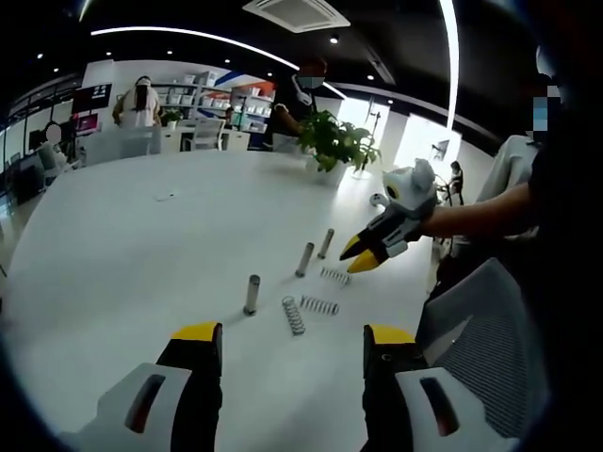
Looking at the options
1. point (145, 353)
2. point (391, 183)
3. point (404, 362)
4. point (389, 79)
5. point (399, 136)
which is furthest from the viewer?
point (399, 136)

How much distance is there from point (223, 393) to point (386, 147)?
5502mm

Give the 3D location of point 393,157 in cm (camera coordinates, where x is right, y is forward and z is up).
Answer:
(253.9, 442.4, 192.8)

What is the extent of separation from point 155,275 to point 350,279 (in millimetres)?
309

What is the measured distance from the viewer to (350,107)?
4670 millimetres

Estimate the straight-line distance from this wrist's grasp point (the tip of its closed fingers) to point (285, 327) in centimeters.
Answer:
11.6

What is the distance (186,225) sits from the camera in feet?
1.127

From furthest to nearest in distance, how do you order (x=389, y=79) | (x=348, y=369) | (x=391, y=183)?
(x=389, y=79) → (x=391, y=183) → (x=348, y=369)

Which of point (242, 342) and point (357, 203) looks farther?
point (357, 203)

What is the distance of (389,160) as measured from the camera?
449.0cm

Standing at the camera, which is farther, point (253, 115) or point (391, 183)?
point (253, 115)

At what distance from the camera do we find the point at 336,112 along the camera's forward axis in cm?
494.7

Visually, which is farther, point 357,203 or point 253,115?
point 253,115

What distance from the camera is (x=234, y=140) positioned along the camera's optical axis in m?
2.879

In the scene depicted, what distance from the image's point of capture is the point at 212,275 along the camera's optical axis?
258 millimetres

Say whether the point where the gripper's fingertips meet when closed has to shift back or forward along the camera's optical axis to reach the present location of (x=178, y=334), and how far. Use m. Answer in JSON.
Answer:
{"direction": "back", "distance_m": 0.034}

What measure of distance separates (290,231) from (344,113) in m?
5.722

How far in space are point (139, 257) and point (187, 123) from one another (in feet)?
12.943

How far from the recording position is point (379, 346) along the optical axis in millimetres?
79

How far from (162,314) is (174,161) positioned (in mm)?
789

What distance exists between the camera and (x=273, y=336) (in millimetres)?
201

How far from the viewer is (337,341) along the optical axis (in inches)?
8.34

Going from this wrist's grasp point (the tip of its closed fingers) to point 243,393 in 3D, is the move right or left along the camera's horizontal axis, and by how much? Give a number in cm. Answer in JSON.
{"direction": "left", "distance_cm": 5.1}

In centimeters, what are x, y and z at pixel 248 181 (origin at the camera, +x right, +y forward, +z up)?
(-16.2, 65.6, 17.6)

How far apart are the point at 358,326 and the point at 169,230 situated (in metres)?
0.355

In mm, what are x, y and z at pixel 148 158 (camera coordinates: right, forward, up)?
(-705, 710, 353)

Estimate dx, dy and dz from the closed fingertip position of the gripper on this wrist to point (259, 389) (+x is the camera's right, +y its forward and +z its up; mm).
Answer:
(-37, 27, -91)
